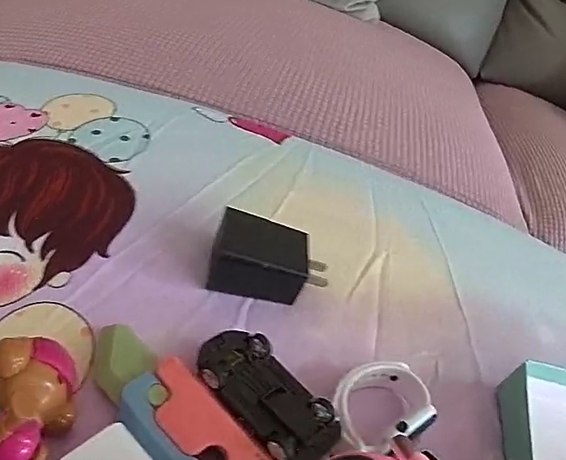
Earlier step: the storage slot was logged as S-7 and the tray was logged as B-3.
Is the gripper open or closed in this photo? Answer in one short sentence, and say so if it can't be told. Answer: The gripper isn't in view, so it can't be told.
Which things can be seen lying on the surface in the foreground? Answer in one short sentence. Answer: There is a black plug adapter, an upturned toy car, a white band, a brown toy figure, some colourful plastic pieces, a white object and part of a teal box.
Judging from the image, how far is the spot at x=275, y=18 from the cartoon blanket at x=398, y=249? Answer: Roughly 43.6cm.
What's the range from the camera to the spot at x=74, y=209? Answer: Roughly 28.2cm.
How far is the cartoon blanket at x=398, y=249 from me, looking through this camera? Answer: Roughly 33.9cm.
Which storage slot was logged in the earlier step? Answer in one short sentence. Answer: The storage slot was logged as S-7.
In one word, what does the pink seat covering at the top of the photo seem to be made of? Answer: Fabric
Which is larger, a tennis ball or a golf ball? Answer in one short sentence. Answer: A tennis ball is larger than a golf ball.
